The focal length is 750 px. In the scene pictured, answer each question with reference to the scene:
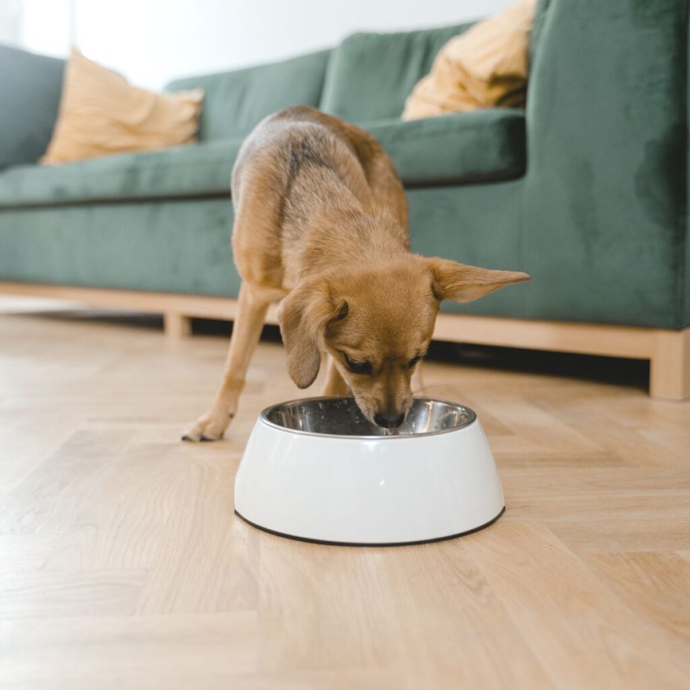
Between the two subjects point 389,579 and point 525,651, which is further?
point 389,579

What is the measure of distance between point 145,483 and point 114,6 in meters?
5.76

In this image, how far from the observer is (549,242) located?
7.35ft

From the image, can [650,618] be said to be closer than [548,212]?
Yes

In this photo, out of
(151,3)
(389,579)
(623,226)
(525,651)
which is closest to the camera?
(525,651)

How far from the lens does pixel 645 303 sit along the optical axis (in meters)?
2.08

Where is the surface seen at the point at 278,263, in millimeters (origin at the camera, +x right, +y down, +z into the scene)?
(-157, -194, 1782)

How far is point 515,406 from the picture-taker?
6.72 feet

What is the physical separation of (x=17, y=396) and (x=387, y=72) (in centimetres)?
231

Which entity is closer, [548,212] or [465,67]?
[548,212]

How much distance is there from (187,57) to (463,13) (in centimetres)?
220

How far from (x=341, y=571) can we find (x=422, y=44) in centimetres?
307

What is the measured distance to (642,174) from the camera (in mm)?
2043

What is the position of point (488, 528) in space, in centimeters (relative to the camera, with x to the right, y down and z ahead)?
(22, 28, 117)

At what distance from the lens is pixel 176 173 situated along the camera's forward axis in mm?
3070

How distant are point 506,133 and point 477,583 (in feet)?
5.34

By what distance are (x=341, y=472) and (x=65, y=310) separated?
439cm

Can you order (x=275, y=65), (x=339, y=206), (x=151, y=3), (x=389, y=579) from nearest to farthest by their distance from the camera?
(x=389, y=579), (x=339, y=206), (x=275, y=65), (x=151, y=3)

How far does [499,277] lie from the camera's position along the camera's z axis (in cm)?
139

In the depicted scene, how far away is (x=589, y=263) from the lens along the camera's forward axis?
2174mm

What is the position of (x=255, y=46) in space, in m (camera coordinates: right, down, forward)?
(-0.61, -2.04, 5.16)

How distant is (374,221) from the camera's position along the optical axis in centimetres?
166

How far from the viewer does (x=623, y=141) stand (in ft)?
6.80
